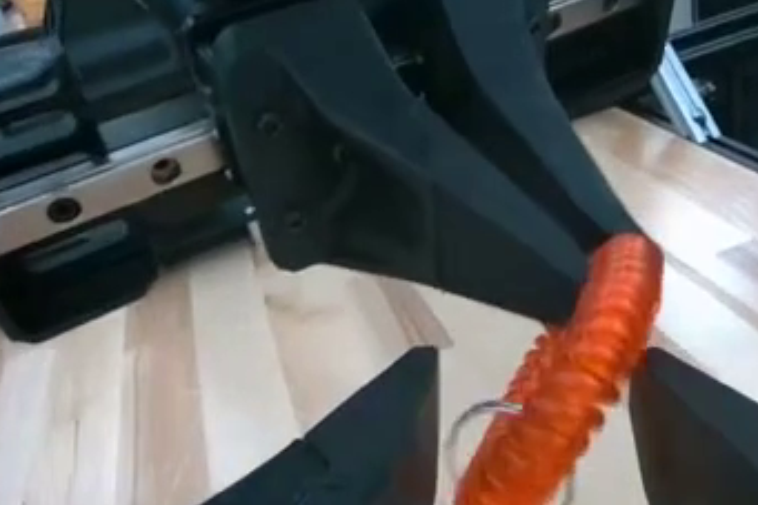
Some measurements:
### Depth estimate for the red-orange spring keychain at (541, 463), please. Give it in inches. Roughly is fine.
4 in

